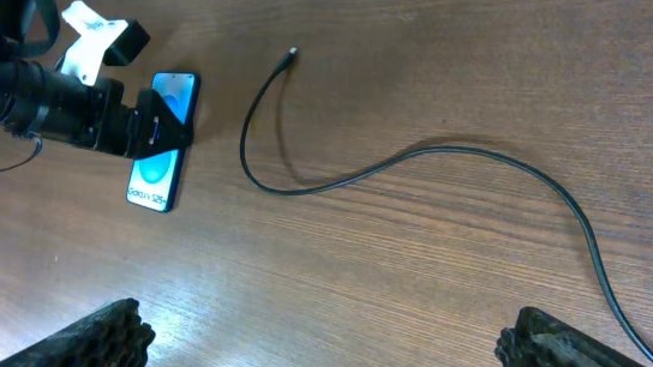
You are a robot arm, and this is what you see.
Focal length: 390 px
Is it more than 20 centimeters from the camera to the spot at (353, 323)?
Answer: yes
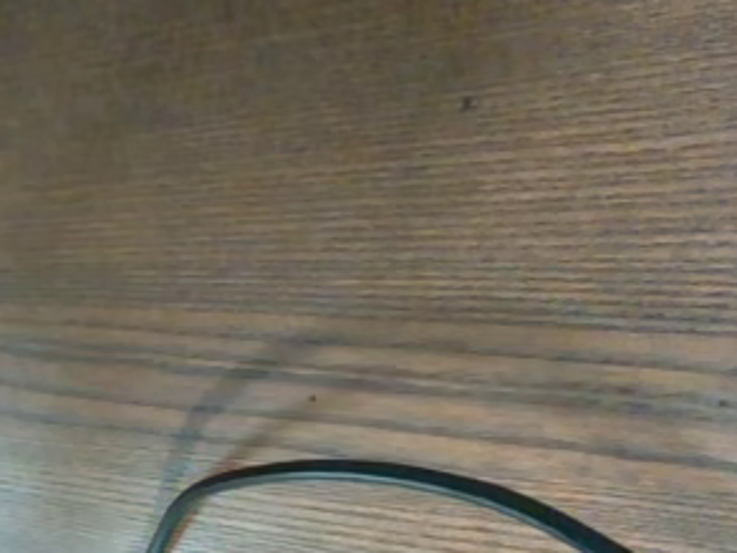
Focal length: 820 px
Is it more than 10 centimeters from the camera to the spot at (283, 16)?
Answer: yes
